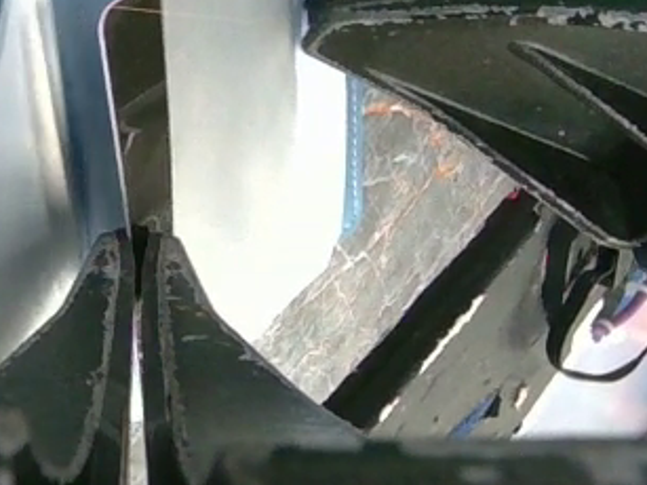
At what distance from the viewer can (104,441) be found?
7.1 centimetres

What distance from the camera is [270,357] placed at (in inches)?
9.09

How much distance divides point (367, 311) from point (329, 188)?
0.06 m

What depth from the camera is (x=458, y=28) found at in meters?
0.16

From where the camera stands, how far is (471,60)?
0.554 feet

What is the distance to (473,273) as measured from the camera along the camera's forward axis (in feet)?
1.14

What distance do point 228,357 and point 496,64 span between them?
95mm

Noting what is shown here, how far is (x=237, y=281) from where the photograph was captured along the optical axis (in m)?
0.19

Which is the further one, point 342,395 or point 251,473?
point 342,395

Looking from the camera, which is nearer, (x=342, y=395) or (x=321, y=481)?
(x=321, y=481)

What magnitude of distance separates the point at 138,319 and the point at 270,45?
2.96 inches

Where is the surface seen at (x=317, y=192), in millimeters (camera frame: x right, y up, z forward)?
(-2, 11, 208)

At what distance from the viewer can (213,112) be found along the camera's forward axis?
0.16 metres

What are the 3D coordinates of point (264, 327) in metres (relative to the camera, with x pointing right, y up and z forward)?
(-0.014, -0.019, 0.210)

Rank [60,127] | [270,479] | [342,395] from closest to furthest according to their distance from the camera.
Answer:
1. [270,479]
2. [60,127]
3. [342,395]

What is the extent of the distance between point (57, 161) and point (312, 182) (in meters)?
0.08

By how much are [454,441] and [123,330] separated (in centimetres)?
7.3

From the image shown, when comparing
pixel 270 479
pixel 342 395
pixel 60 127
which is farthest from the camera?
pixel 342 395

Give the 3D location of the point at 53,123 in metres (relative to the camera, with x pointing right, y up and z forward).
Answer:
(-0.041, 0.018, 0.134)

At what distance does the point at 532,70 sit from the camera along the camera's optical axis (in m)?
0.17

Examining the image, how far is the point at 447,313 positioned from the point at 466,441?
11.82 inches

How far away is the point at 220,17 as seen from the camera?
152 millimetres
